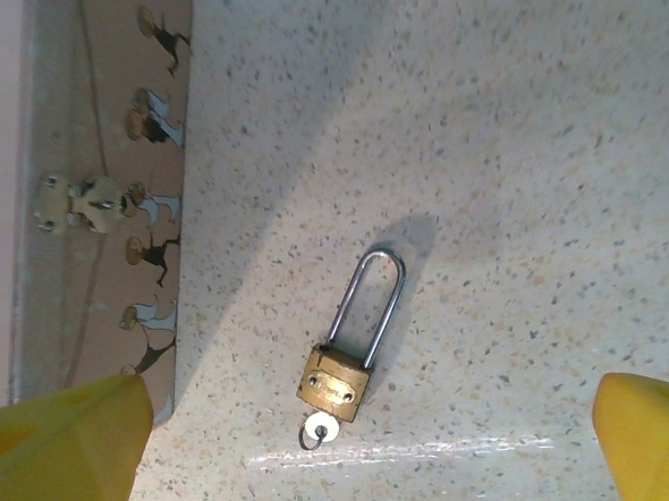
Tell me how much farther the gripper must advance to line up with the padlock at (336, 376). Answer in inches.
3.2 inches
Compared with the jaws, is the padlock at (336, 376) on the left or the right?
Left
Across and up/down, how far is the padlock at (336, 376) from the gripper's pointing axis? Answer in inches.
0.6 inches to the left, then 2.9 inches down
